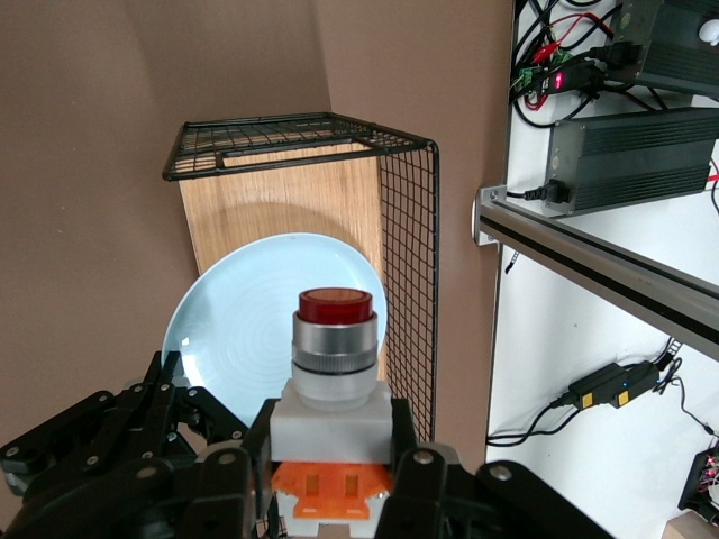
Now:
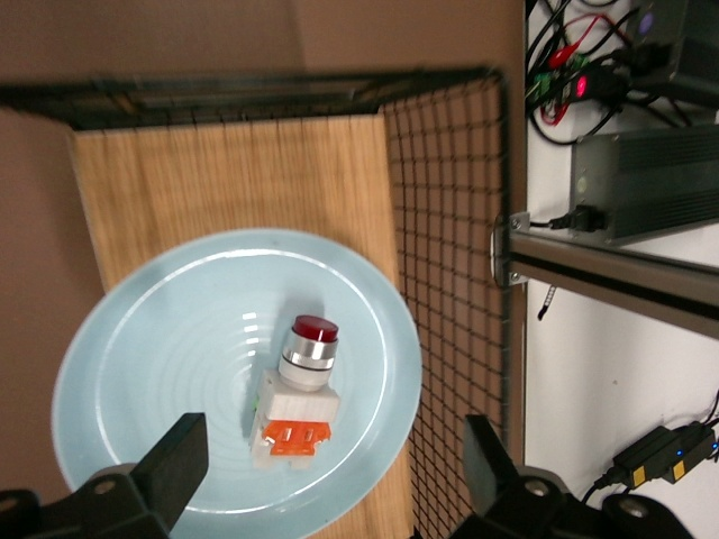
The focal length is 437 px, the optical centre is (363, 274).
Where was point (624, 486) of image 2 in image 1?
[575, 408]
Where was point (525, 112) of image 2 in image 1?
[509, 100]
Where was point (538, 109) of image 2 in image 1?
[522, 97]
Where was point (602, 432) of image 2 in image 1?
[561, 364]
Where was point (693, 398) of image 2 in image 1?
[646, 341]
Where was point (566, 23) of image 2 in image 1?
[552, 21]
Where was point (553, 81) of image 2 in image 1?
[534, 75]
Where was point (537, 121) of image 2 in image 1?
[520, 107]
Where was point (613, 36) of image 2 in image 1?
[597, 30]
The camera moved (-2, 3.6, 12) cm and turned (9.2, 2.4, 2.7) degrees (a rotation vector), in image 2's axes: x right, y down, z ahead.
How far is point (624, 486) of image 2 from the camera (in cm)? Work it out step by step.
Match in image 1: (575, 408)
Lens distortion: small
With the camera's turn undone = (575, 408) rotated by (-9.2, -2.4, -2.7) degrees = (573, 475)
Disparity in x = 573 - 624 = -51 px
Pixels from centre = 573 - 363 = 210 px
Depth = (focal length * move right - pixels from centre * move ahead) / disparity = (437 * (-2) - 210 * 12) / (-51) = (-874 - 2520) / (-51) = -3394 / (-51) = 66.5 cm
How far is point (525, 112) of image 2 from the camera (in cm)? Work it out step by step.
Match in image 1: (509, 100)
Lens distortion: small
With the camera's turn undone = (509, 100) rotated by (-9.2, -2.4, -2.7) degrees = (476, 173)
Disparity in y = 173 - 112 = 61 px
Pixels from centre = 173 - 274 = -101 px
Depth = (focal length * move down - pixels from centre * move ahead) / disparity = (437 * 3.6 - (-101) * 12) / 61 = (1573.2 - (-1212)) / 61 = 2785.2 / 61 = 45.7 cm
